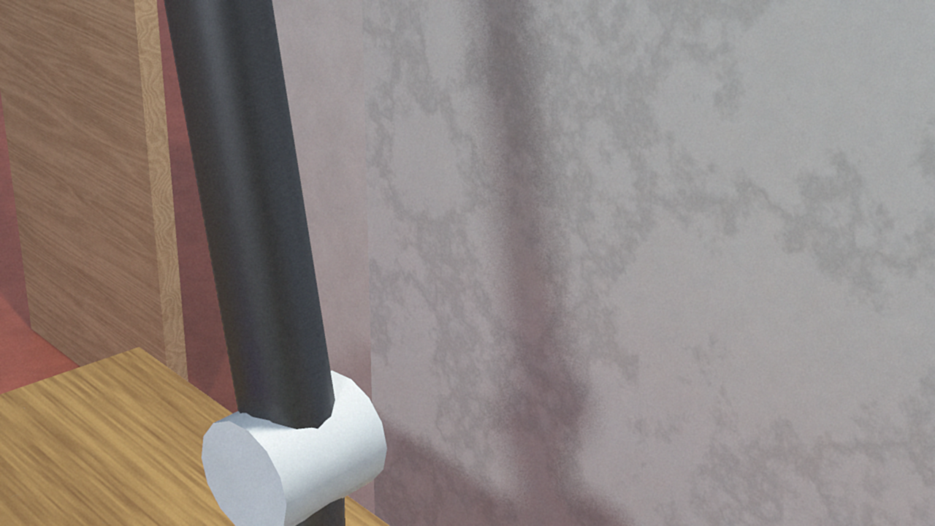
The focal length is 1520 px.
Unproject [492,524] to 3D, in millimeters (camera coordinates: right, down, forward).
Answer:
(20, 209, 1216)

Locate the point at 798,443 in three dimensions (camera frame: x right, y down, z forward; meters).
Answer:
(0.205, 0.112, 0.936)

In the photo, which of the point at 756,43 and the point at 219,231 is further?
the point at 756,43

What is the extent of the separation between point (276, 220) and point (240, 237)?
0.016 meters

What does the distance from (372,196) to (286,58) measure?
0.713m

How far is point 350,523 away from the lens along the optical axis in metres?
0.908

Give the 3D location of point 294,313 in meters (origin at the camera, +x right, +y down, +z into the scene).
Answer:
(-0.070, 0.021, 0.614)

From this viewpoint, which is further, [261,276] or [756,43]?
[756,43]

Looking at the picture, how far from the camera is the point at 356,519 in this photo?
2.994 ft

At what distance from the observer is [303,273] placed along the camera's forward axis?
61.5 centimetres

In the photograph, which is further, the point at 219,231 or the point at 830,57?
the point at 830,57

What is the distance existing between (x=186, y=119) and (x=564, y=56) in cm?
44.9

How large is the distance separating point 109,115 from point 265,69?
68.83 inches

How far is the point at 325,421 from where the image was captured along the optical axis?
0.634 metres

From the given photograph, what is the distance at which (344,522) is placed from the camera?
666 mm

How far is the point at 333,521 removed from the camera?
2.139ft

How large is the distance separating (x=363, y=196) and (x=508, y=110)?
795 millimetres

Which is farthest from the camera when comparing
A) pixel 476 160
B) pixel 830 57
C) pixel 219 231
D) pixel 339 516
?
pixel 476 160

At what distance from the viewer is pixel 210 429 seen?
636 mm

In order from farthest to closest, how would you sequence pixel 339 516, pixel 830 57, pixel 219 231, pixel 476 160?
pixel 476 160 → pixel 830 57 → pixel 339 516 → pixel 219 231

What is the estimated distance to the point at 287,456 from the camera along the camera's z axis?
24.31 inches

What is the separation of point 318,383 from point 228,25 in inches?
6.02

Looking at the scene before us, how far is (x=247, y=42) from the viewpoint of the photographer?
1.897 ft
